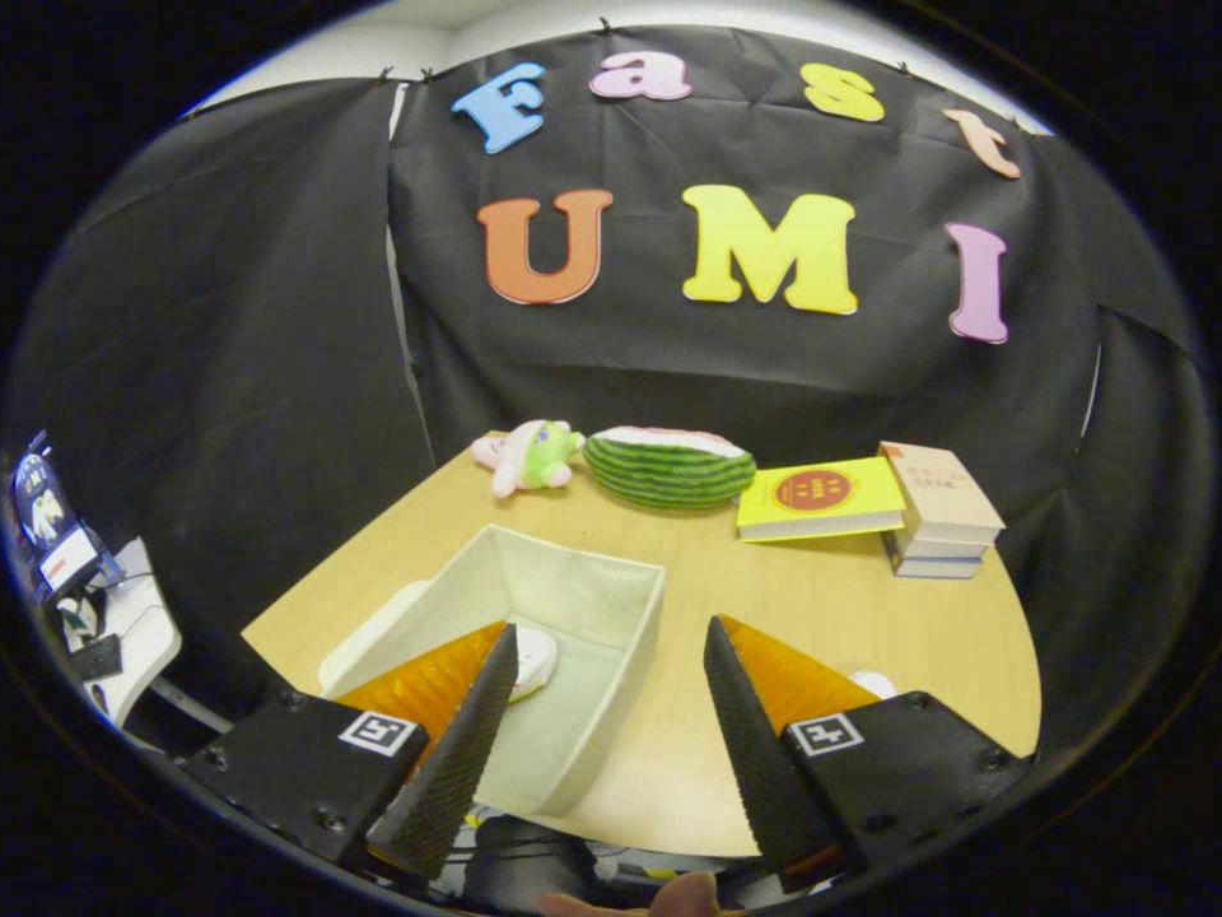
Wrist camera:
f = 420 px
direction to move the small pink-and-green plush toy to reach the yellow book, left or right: right
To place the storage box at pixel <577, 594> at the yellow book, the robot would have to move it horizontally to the right in the image.
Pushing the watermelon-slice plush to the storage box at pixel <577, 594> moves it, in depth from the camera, closer
